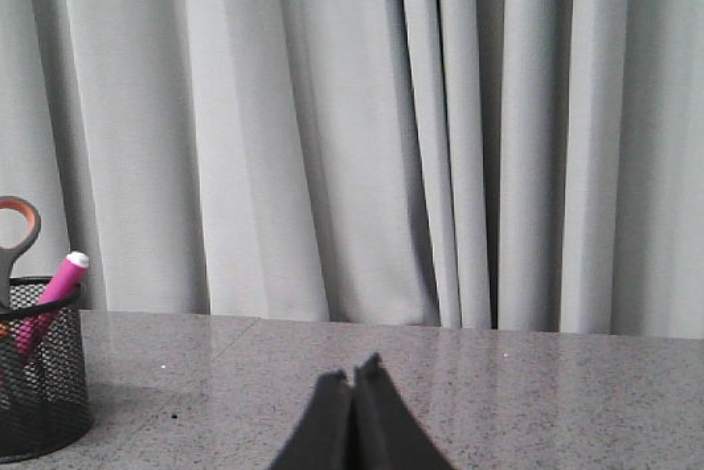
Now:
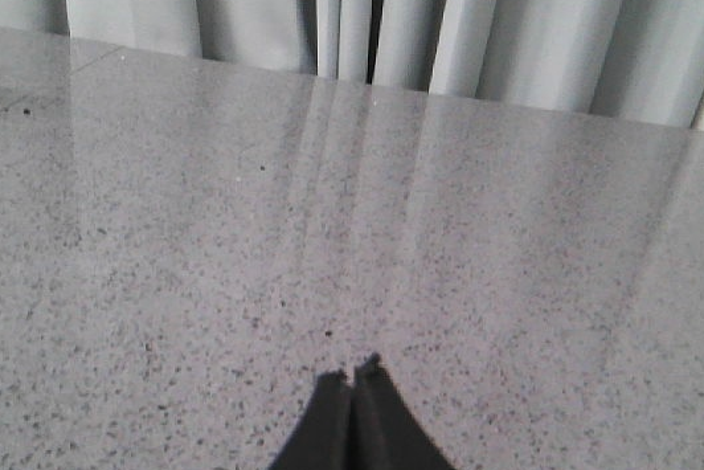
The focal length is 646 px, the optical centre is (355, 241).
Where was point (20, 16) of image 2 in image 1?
[168, 300]
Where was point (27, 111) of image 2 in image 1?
[174, 416]
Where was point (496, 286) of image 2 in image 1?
out of view
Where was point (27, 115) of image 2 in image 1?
[174, 421]
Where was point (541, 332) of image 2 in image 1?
out of view
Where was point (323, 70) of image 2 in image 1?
[447, 321]
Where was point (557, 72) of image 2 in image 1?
[698, 301]
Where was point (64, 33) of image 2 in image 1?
[206, 312]
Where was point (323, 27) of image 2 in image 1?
[443, 280]
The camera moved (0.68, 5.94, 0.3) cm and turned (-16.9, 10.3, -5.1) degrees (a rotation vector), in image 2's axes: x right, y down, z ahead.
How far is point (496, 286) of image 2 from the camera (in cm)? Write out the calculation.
In image 1: out of view, so can't triangulate
Estimated depth ~ 30.9 cm
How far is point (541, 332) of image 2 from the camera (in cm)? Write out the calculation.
In image 1: out of view, so can't triangulate
Estimated depth ~ 27.9 cm
